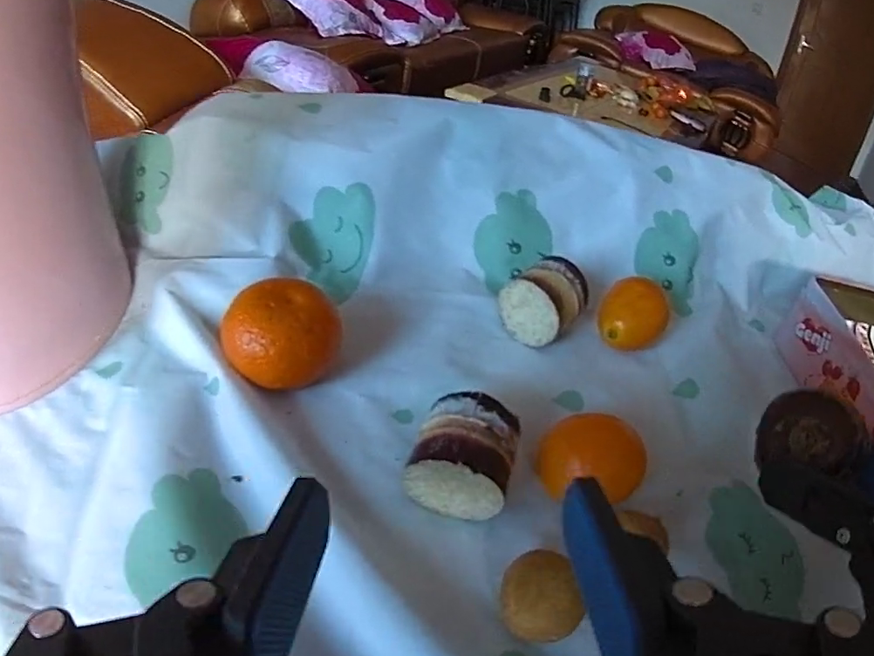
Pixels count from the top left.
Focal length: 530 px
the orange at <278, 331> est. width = 4.5 cm
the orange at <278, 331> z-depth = 18.6 cm
